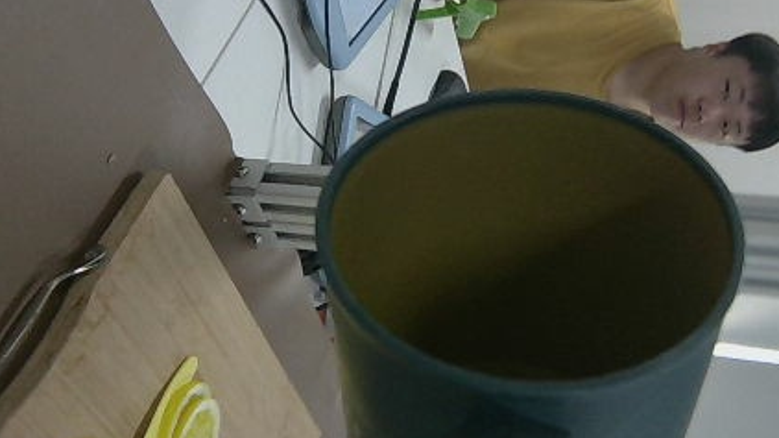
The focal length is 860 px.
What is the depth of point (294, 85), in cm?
89.2
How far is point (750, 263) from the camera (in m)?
0.495
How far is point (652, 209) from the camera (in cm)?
17.3
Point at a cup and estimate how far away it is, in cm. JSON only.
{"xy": [530, 252], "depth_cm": 19.4}
